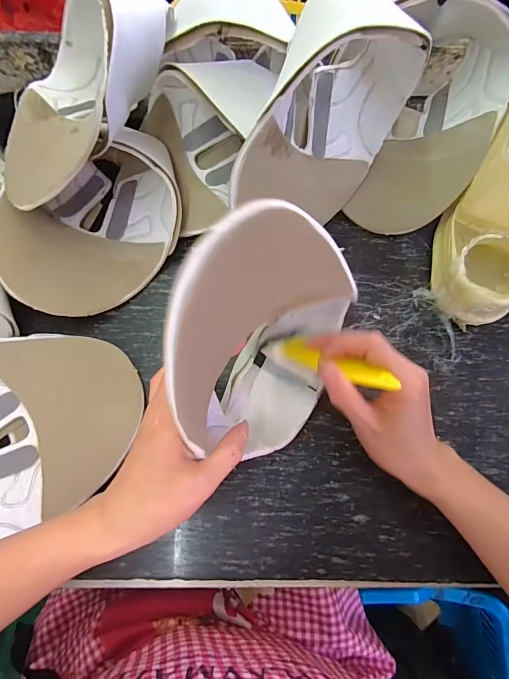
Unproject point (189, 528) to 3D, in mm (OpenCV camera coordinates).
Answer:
(-57, 164, 323)

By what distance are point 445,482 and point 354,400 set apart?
0.10m

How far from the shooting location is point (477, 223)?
381 millimetres

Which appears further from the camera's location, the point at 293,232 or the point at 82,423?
the point at 82,423

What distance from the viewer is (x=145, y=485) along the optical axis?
8.90 inches

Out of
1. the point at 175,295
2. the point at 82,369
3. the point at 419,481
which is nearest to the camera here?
the point at 175,295

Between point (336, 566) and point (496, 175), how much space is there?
1.213ft

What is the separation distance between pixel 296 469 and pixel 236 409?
78 mm

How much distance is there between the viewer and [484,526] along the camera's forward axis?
0.28 m

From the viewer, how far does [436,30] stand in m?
0.38

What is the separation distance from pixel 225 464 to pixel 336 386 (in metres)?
0.09

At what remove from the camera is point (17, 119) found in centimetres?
38.1

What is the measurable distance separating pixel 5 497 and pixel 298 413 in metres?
0.26

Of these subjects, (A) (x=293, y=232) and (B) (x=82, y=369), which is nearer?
(A) (x=293, y=232)

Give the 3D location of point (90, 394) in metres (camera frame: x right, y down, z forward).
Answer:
(-0.158, 0.053, 0.359)

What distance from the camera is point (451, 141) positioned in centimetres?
38.0

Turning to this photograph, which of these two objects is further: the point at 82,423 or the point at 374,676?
the point at 374,676

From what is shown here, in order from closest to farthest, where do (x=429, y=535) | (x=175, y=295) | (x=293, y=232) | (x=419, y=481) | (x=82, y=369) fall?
(x=175, y=295), (x=293, y=232), (x=419, y=481), (x=429, y=535), (x=82, y=369)

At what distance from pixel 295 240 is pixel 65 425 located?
10.46 inches

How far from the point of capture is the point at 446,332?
38.8 cm

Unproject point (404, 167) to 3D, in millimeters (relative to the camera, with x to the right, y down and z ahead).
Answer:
(161, -184, 401)

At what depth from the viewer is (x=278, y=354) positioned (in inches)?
12.91

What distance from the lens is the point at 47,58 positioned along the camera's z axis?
41.7 centimetres
